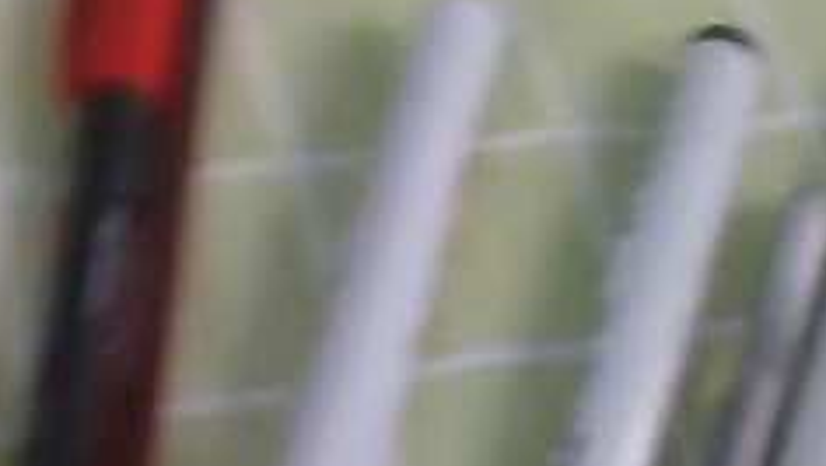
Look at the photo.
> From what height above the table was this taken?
It's 0.257 metres up.
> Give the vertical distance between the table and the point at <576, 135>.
Its height is 0.000 metres.
